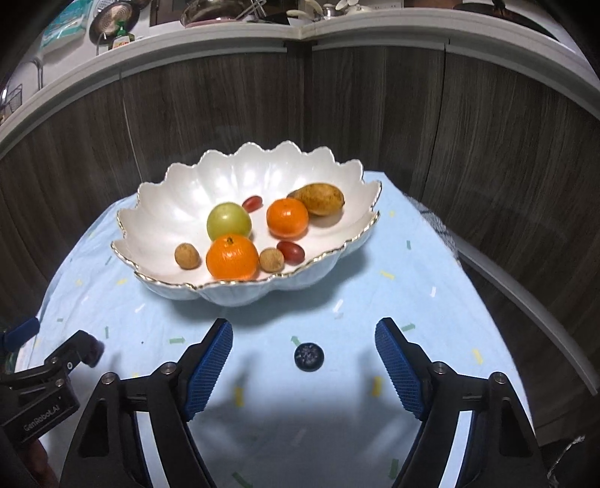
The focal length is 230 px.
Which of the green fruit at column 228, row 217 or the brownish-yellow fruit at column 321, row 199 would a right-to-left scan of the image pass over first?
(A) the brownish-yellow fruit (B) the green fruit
(A)

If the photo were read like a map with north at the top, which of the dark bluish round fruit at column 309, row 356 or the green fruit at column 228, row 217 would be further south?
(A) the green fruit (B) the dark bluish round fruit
(B)

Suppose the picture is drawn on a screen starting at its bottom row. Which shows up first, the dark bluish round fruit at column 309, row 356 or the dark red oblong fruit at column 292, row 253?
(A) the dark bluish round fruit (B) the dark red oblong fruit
(A)

